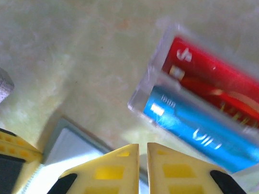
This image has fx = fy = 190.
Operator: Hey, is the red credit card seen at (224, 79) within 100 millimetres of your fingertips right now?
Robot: Yes
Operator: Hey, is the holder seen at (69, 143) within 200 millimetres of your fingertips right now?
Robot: Yes
